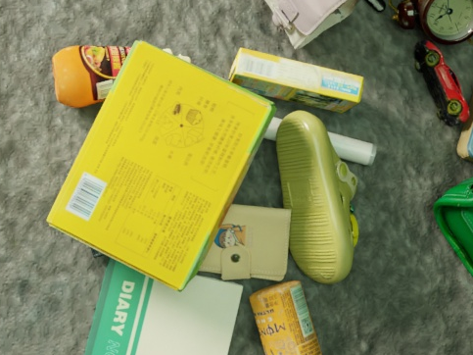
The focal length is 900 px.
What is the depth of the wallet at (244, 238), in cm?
96.8
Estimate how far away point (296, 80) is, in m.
0.978
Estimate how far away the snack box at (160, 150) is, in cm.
92.2
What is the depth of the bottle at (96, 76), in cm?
98.4
